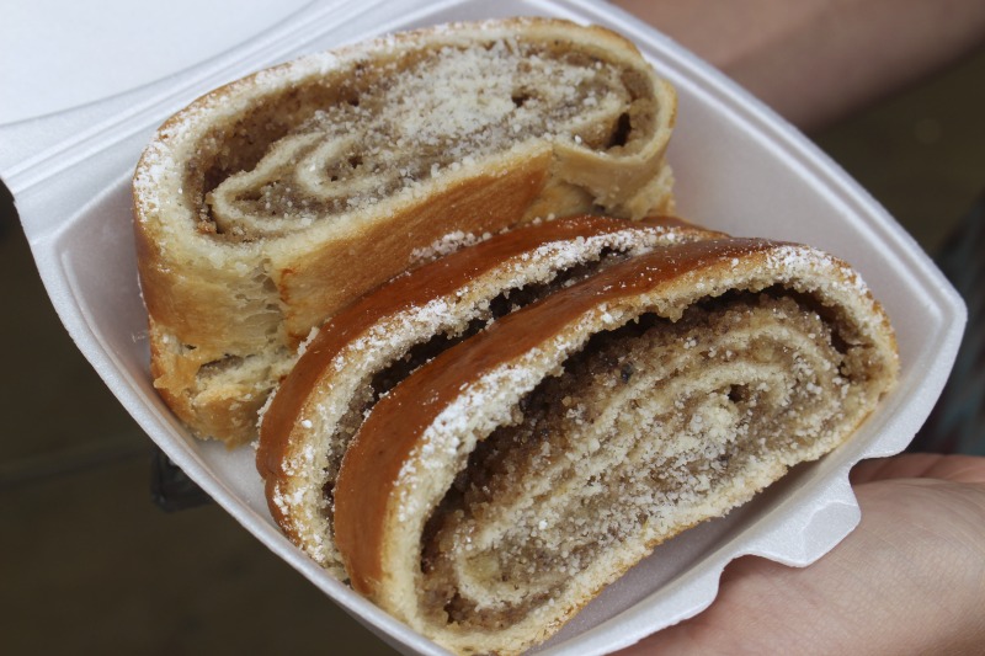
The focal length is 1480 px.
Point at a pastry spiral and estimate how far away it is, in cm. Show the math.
Position in the image: (600, 431)
Edges: (349, 569), (866, 288)
Size in the image = sqrt((866 - 349)**2 + (569 - 288)**2) = 588 px
Real size ~ 10.5 cm
Distance = focal length * real size / size in the image = 1480 * 10.5 / 588 = 26.4 cm
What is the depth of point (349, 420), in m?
0.266
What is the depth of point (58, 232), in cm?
28.9
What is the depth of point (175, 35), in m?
0.321
